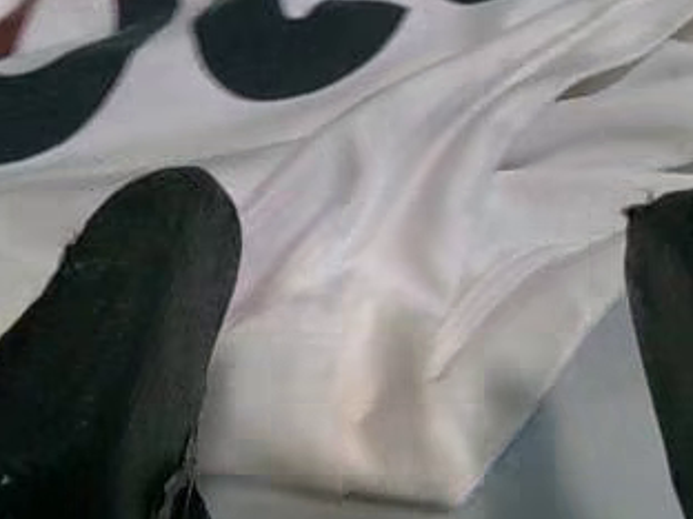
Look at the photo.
Query: camera to the spot at pixel (27, 477) distance pls
Give it in millimetres.
Result: 61
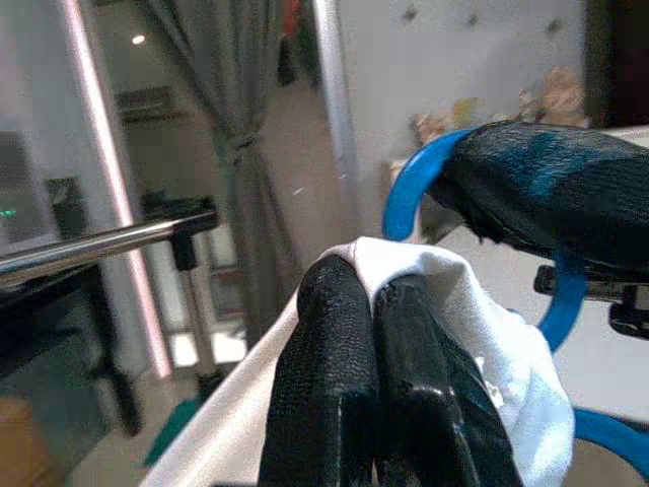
Query: camera to the spot at pixel (434, 159) distance pls
Give it in millimetres.
Result: 107
